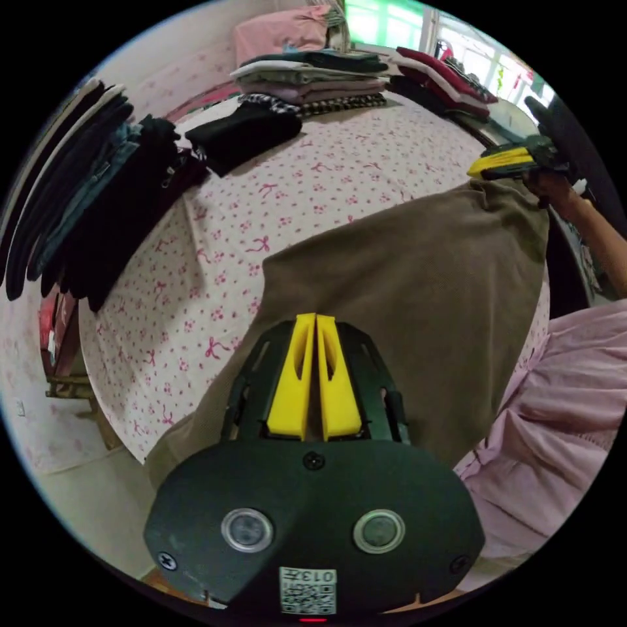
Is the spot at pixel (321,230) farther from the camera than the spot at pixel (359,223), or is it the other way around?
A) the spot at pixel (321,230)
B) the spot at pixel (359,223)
A
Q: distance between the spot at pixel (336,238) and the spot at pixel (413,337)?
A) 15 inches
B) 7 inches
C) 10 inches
B
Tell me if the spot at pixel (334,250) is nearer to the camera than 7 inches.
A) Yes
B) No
B
